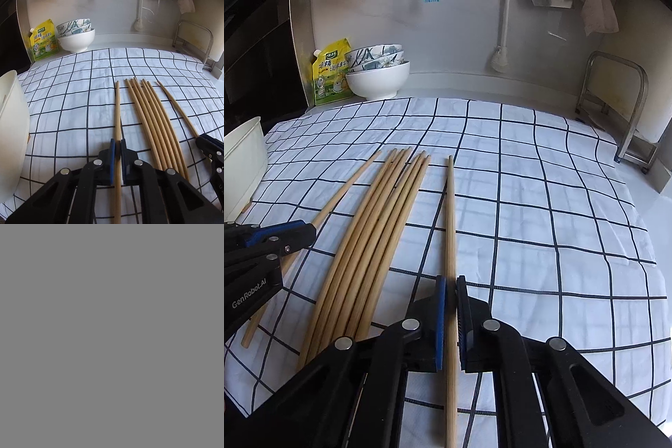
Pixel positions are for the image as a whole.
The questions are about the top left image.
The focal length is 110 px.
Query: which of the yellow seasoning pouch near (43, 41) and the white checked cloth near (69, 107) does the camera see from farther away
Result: the yellow seasoning pouch
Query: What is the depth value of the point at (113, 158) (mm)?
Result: 84 mm
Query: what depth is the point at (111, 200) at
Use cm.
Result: 8.6 cm
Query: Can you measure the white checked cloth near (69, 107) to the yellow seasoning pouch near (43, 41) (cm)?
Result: 39.6 cm
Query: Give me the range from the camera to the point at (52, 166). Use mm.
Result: 109 mm
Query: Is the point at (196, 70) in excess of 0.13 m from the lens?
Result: yep
